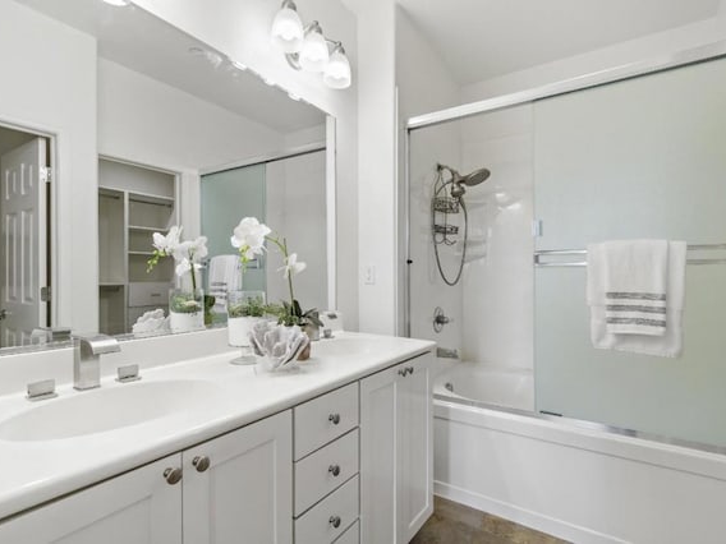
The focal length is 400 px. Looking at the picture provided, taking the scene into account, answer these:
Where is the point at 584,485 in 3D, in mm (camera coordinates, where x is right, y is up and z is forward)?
(930, -899, 1687)

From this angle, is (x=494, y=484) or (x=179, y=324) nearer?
(x=179, y=324)

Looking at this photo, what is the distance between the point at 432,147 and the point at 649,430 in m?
1.87

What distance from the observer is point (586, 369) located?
6.07 feet

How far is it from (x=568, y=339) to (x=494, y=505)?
858mm

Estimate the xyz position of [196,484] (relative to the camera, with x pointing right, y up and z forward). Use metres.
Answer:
(-0.32, -0.40, 0.75)

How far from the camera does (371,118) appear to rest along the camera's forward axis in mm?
2215

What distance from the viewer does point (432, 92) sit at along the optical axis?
263 cm

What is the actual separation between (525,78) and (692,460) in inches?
98.2

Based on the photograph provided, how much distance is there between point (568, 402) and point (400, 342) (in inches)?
33.3

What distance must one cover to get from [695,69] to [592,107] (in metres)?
0.36

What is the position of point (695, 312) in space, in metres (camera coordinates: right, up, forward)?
(1.35, -0.16, 1.63)

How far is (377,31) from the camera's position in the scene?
2180 mm

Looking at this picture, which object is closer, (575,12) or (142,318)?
(142,318)

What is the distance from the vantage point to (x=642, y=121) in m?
1.74

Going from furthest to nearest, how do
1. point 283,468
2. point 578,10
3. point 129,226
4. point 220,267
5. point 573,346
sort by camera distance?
point 578,10, point 573,346, point 220,267, point 129,226, point 283,468

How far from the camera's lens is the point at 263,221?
1.73m

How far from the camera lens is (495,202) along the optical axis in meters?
2.90

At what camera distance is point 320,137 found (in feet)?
6.67

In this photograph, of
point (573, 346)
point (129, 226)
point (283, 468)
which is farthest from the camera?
point (573, 346)

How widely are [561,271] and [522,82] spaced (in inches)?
66.8

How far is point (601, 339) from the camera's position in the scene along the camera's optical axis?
177 centimetres

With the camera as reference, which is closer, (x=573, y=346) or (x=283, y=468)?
(x=283, y=468)
